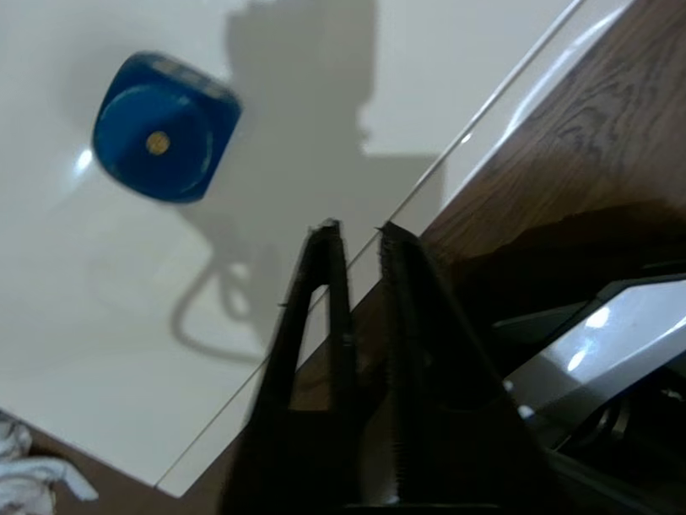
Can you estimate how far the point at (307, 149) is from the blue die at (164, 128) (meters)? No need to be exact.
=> approx. 0.08 meters
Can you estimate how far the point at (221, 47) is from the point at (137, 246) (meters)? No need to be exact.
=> approx. 0.11 meters
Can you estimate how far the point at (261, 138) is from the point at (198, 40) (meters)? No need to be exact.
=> approx. 0.05 meters
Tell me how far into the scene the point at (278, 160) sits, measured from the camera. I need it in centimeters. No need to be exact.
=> approx. 28 centimeters
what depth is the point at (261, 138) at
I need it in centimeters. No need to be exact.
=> approx. 27 centimeters
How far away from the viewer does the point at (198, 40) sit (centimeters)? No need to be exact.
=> approx. 25 centimeters
